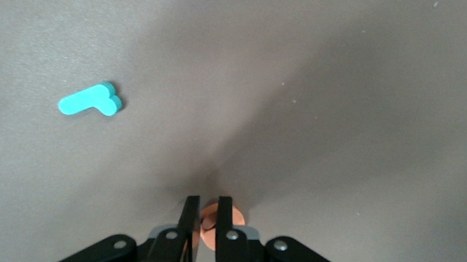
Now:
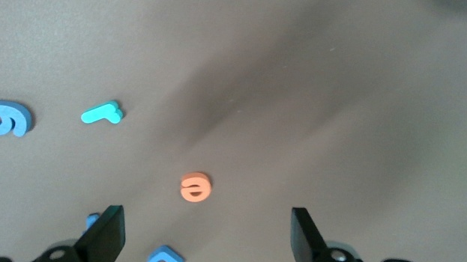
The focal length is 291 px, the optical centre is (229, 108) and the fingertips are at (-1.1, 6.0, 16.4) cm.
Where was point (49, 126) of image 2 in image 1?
[15, 122]
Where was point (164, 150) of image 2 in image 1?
[182, 160]
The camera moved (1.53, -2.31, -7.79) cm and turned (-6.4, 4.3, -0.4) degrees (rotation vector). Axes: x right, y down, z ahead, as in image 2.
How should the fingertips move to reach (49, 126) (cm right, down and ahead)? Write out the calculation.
Same point in image 1: (15, 122)
Lens distortion: small
Without the rotation = (15, 122) rotated by (6.4, -4.3, 0.4) degrees = (-21, 88)
Disparity in x = -21 - 49 = -70 px
Pixels from centre = -21 - 229 = -250 px
Depth = (focal length × move right - pixels from centre × move ahead) / disparity = (291 × 1.53 - (-250) × (-7.79)) / (-70) = (445.23 - 1947.5) / (-70) = -1502.27 / (-70) = 21.5 cm
Right of the camera ≈ -13.5 cm
Down from the camera ≈ 1.3 cm
From the fingertips = (right, down, depth) - fingertips = (-13.5, 1.3, 21.5) - (-1.1, 6.0, 16.4) = (-12.4, -4.7, 5.1) cm
Is that point where the fingertips would close? no
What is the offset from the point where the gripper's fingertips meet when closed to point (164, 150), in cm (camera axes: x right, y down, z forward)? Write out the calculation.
Same point in image 1: (182, 160)
Lens distortion: small
Without the rotation = (182, 160) rotated by (6.4, -4.3, 0.4) degrees = (160, 127)
Disparity in y = 127 - 150 = -23 px
Pixels from centre = 127 - 108 = 19 px
Depth = (focal length × move down - pixels from centre × move ahead) / disparity = (291 × (-2.31) - 19 × (-7.79)) / (-23) = (-672.21 - (-148.01)) / (-23) = -524.2 / (-23) = 22.8 cm
Right of the camera = (x - centre x) × depth / focal length = (164 - 229) × 22.8 / 291 = -5.1 cm
Down from the camera = (y - centre y) × depth / focal length = (150 - 108) × 22.8 / 291 = 3.3 cm
From the fingertips = (right, down, depth) - fingertips = (-5.1, 3.3, 22.8) - (-1.1, 6.0, 16.4) = (-4.0, -2.7, 6.4) cm
Is that point where the fingertips would close? no
